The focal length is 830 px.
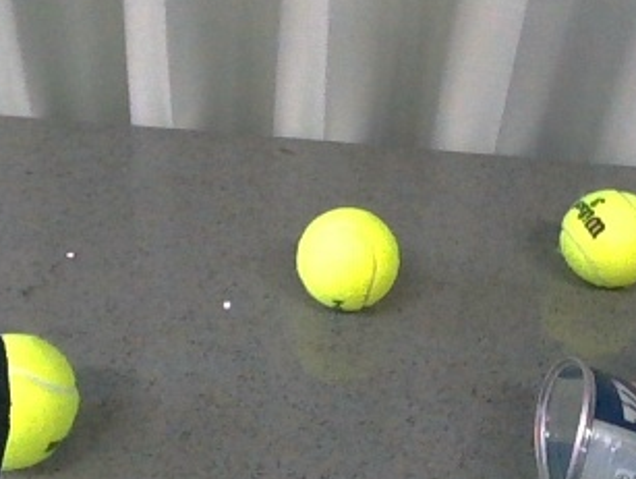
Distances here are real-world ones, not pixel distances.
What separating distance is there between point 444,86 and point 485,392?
32.4 cm

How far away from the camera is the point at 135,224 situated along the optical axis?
619mm

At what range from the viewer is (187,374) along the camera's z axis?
495 mm

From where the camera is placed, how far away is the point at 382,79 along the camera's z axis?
0.744m

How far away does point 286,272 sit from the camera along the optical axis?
0.587 m

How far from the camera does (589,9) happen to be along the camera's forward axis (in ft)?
2.310

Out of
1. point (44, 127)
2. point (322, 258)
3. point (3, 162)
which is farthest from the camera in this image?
point (44, 127)

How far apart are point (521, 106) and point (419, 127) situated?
9.2 cm

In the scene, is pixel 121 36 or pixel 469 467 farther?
pixel 121 36

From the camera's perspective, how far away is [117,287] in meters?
0.556

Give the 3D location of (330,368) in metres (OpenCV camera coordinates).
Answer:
(0.007, 0.078, 0.511)

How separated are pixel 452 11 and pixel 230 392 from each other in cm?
39.4

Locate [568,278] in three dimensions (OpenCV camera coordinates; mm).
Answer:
(181, 28, 613)

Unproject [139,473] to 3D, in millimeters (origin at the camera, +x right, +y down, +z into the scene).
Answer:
(-93, 122, 431)

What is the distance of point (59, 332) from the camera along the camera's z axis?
51.3 cm

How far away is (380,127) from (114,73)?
25.2 centimetres

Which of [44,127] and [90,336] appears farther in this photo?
[44,127]

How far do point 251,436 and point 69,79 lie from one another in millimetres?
449

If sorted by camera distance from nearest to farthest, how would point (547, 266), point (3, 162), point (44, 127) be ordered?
point (547, 266) → point (3, 162) → point (44, 127)

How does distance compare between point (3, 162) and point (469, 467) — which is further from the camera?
point (3, 162)

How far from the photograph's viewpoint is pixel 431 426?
481 mm

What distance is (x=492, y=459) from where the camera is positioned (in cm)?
46.5

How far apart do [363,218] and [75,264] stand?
0.667 feet
